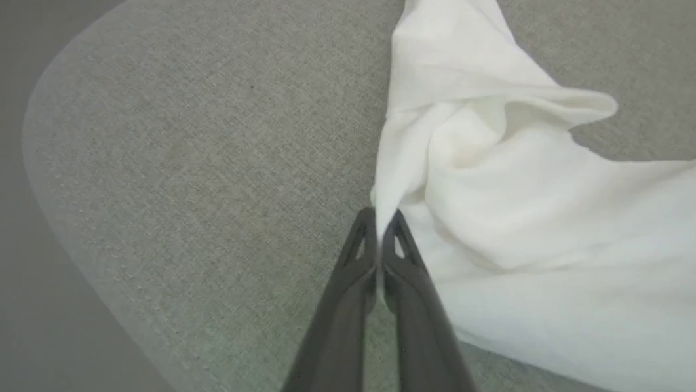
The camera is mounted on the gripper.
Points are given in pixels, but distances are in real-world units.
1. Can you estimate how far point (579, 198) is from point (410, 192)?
2.6 inches
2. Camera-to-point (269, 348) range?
4.7 inches
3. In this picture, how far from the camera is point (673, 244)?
4.3 inches
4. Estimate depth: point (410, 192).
4.5 inches
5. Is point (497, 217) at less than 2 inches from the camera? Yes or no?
no
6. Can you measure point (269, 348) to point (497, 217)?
3.8 inches
